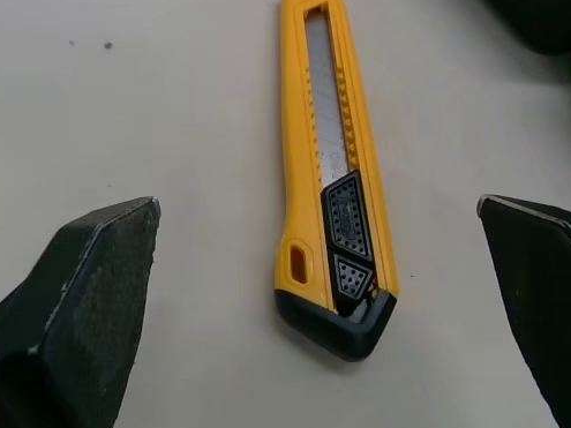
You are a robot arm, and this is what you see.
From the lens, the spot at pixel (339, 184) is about 0.143 meters away.
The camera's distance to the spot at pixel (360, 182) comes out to 0.142 meters.
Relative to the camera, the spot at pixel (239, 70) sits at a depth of 0.171 meters.
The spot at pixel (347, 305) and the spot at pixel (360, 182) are 0.039 meters apart.
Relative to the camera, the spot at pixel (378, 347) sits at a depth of 0.122 meters.
